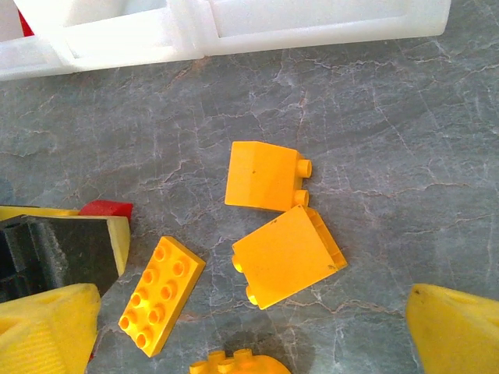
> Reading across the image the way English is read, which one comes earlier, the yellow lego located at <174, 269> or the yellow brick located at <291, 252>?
The yellow lego
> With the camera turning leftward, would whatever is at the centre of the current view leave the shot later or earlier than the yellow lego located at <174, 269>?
Earlier
